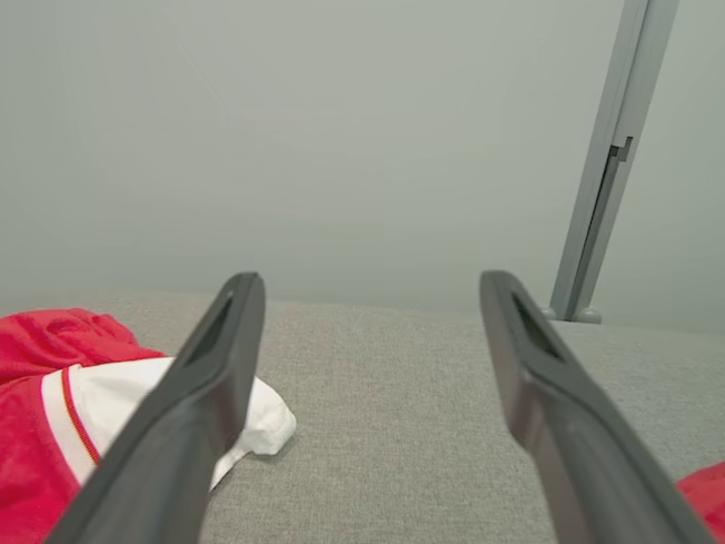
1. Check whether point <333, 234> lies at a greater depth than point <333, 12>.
Yes.
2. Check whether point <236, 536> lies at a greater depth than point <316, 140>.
No.
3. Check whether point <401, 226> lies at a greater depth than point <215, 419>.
Yes.
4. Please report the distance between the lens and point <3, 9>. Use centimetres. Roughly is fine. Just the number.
62
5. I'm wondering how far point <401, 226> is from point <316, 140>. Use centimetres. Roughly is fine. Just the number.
16
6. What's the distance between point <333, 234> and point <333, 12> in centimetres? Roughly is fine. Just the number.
29
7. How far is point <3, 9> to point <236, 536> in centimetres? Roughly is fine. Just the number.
66
